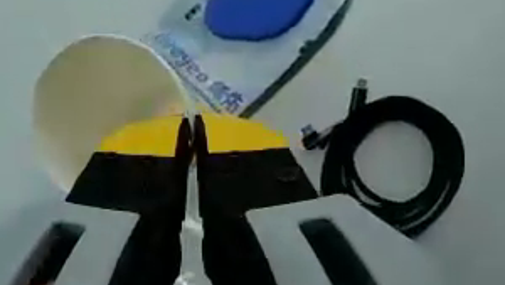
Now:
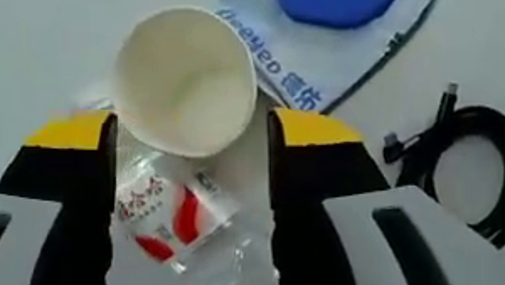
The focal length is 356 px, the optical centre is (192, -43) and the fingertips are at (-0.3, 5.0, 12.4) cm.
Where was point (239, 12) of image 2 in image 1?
[173, 35]
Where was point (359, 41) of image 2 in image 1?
[275, 49]
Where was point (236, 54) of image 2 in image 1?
[158, 69]
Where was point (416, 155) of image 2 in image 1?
[335, 144]
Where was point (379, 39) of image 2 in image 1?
[293, 46]
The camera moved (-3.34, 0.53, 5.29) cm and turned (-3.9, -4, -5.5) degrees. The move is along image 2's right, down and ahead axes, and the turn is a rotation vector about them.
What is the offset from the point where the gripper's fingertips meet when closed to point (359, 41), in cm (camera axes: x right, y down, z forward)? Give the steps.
Same point in image 1: (275, 49)
Lens distortion: too large to triangulate
Depth: about 21.1 cm
Right of the camera: about 11.0 cm
Down from the camera: about 5.5 cm
From the fingertips = (right, down, depth) - fingertips = (11.0, 5.5, 21.1) - (-0.3, 5.0, 12.4) = (11.3, 0.5, 8.7) cm
Between the fingers? no
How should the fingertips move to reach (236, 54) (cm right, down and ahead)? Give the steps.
Same point in image 1: (158, 69)
Lens distortion: small
Corrected for the turn = (158, 69) rotated by (3.9, 4, 5.5) degrees = (174, 40)
Shift in x = 174 - 236 = -62 px
Pixels from centre = 174 - 192 = -18 px
Depth = (focal length * move right - pixels from centre * move ahead) / shift = (356 * (-3.34) - (-18) * 5.29) / (-62) = (-1189.04 - (-95.22)) / (-62) = -1093.82 / (-62) = 17.6 cm
Right of the camera: about 2.2 cm
Down from the camera: about 5.0 cm
From the fingertips = (right, down, depth) - fingertips = (2.2, 5.0, 17.6) - (-0.3, 5.0, 12.4) = (2.5, 0.0, 5.2) cm
Between the fingers? no
